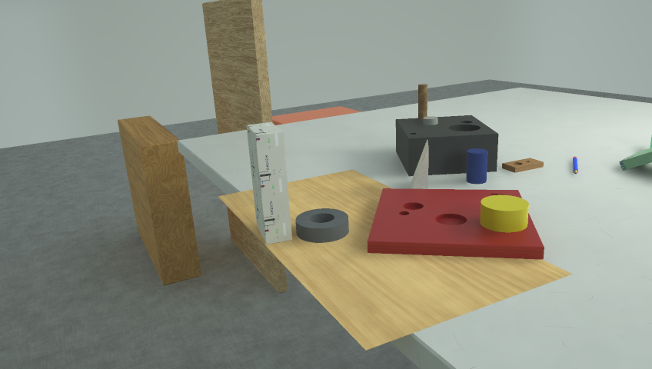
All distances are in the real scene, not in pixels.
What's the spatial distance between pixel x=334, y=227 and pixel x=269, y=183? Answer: 3.7 inches
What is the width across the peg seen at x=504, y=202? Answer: 2.1 inches
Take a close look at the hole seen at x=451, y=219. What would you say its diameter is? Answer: 1.5 inches
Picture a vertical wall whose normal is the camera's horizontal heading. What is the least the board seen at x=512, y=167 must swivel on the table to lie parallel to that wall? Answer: 23 deg
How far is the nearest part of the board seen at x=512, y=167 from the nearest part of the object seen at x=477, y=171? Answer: 2.5 inches
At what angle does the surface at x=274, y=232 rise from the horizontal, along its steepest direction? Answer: 90 deg
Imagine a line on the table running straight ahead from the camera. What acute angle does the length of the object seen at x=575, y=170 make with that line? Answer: 25 deg
